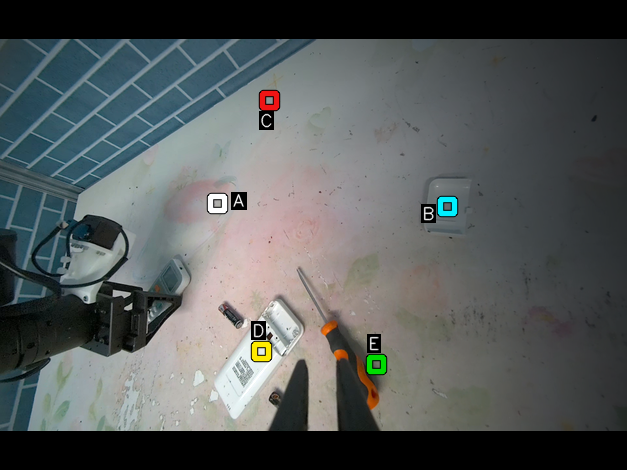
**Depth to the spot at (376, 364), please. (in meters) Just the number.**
0.222

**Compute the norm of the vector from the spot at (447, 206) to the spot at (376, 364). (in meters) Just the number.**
0.165

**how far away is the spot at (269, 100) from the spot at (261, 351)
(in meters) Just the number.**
0.370

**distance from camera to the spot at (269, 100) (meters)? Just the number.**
0.380

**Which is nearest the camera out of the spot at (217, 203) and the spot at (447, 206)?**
spot at (447, 206)

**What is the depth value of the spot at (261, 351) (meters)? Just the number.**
0.255

